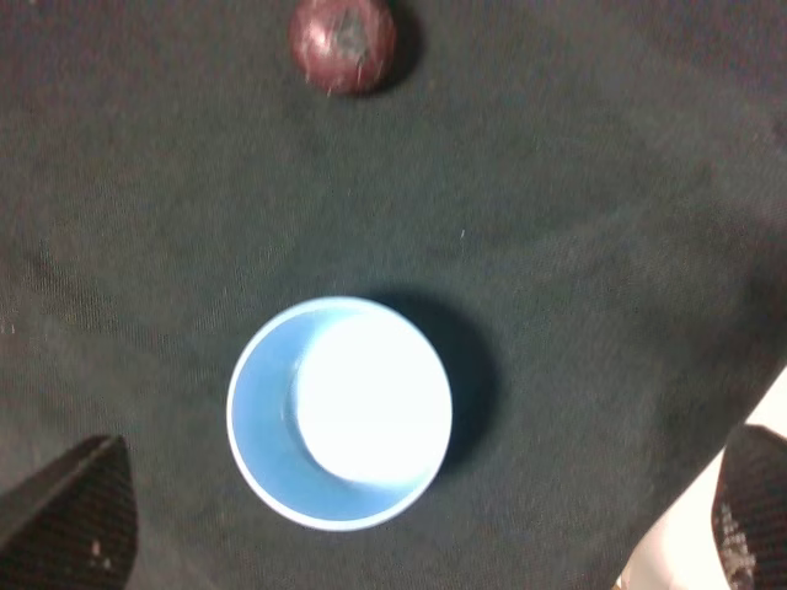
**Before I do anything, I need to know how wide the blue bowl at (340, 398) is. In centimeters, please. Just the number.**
11.4

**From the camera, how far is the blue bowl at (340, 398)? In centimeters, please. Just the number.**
42.4

